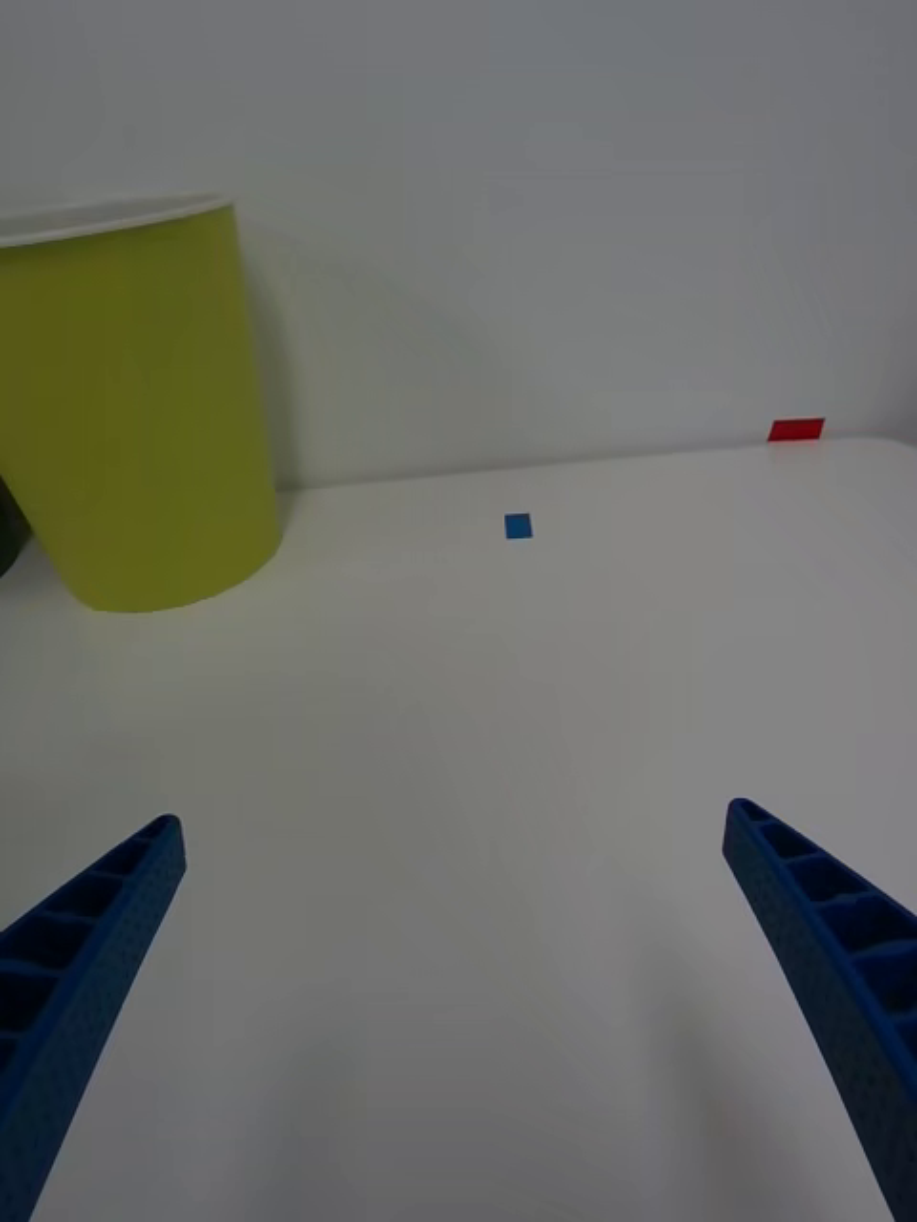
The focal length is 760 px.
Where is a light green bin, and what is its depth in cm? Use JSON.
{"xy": [134, 400], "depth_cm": 43.7}
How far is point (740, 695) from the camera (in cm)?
37.8
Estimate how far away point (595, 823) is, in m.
0.33
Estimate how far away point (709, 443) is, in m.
0.63
